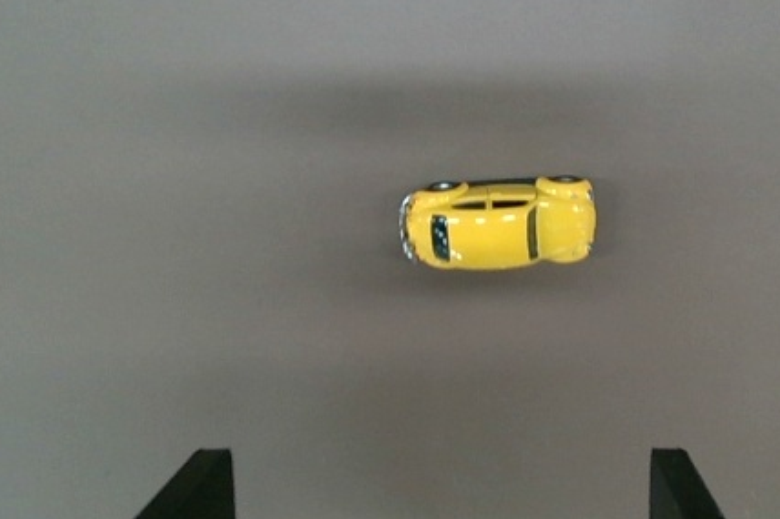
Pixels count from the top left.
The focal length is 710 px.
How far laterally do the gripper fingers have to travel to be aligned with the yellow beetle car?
0.008 meters to the right
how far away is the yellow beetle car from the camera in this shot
approximately 0.376 meters
